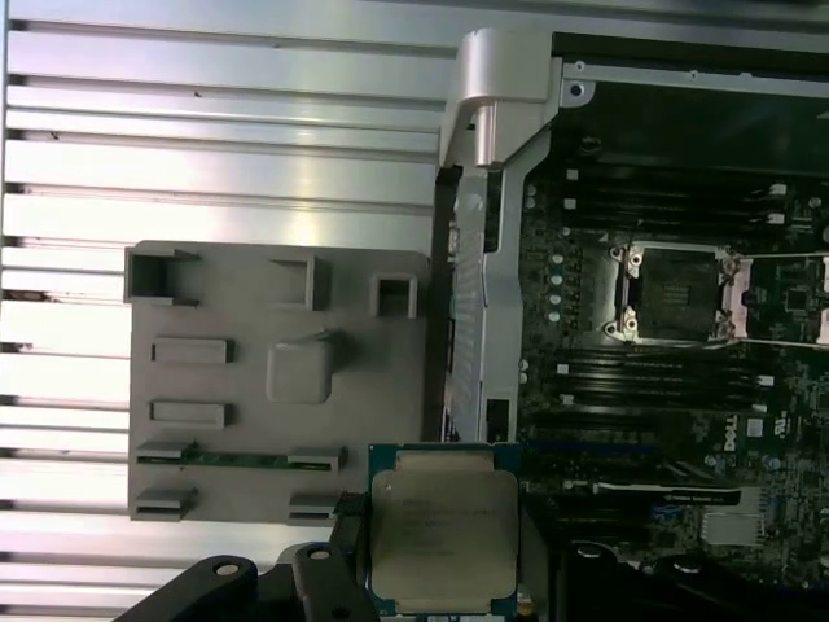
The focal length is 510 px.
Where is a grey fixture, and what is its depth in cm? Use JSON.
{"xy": [280, 376], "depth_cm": 24.3}
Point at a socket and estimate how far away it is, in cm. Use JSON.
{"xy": [674, 292], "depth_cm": 37.5}
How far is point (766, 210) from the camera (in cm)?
36.6
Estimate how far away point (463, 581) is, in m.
0.15
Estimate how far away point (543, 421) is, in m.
0.38
